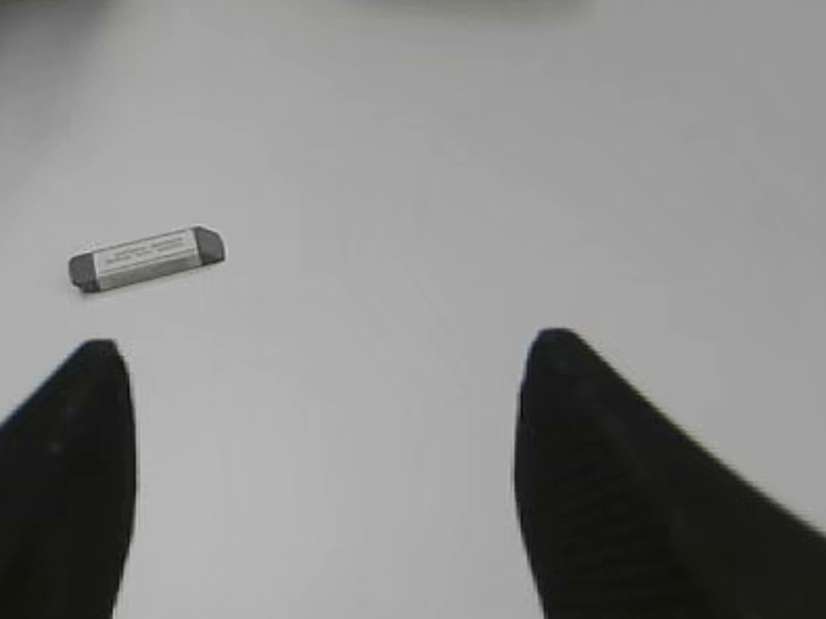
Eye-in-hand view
(1) If the wrist turned the camera away from the eraser, would it be turning right or left?
Solution: right
(2) After a pan to centre the eraser that stops halfway, on which side of centre does the eraser remain, left or right?
Solution: left
